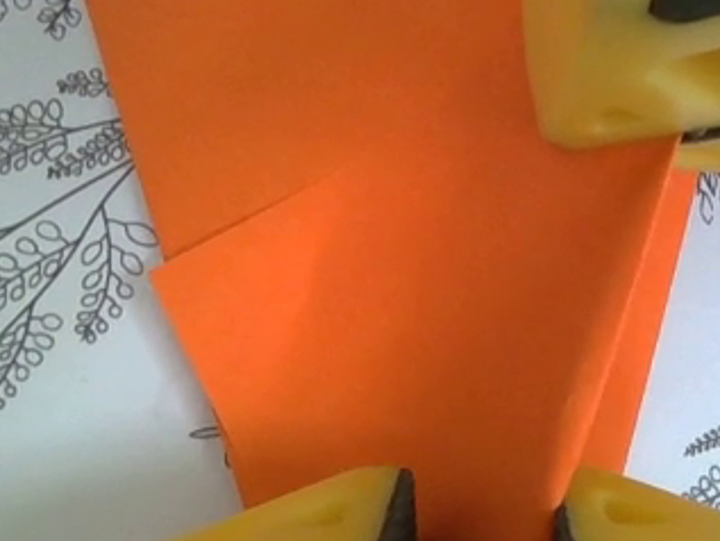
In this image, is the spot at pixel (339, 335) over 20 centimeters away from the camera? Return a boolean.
false
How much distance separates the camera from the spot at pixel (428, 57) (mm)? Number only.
116
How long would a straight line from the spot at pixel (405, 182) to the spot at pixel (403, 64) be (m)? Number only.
0.016
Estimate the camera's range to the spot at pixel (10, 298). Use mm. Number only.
117
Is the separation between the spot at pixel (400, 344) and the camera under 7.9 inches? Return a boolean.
true
